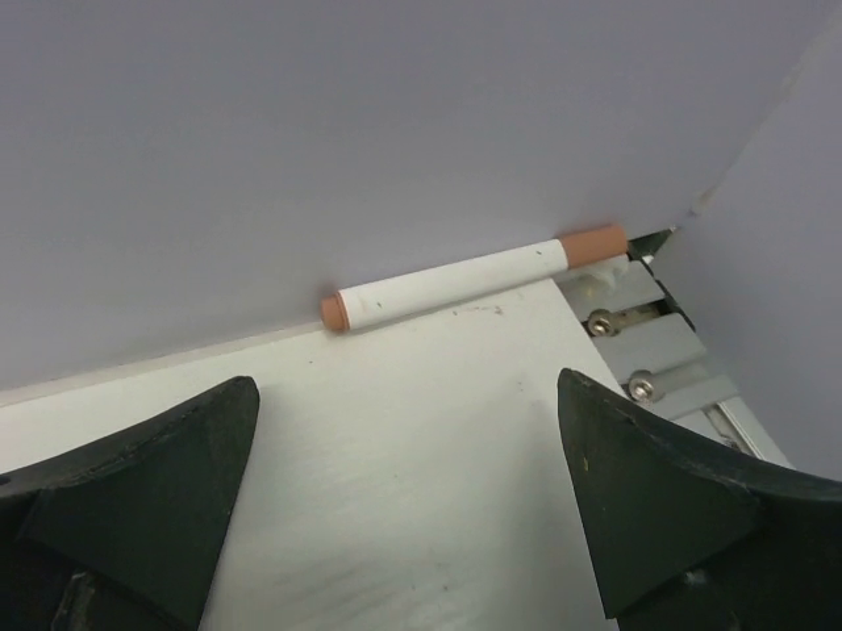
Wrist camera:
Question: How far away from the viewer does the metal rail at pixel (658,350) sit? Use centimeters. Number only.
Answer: 18.6

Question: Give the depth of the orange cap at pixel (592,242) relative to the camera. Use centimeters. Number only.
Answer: 19.2

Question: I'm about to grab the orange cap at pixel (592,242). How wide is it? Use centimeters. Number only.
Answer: 1.2

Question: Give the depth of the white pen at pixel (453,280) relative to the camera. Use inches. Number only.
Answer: 6.8

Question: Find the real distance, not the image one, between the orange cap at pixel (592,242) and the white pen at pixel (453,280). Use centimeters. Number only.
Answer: 5.8

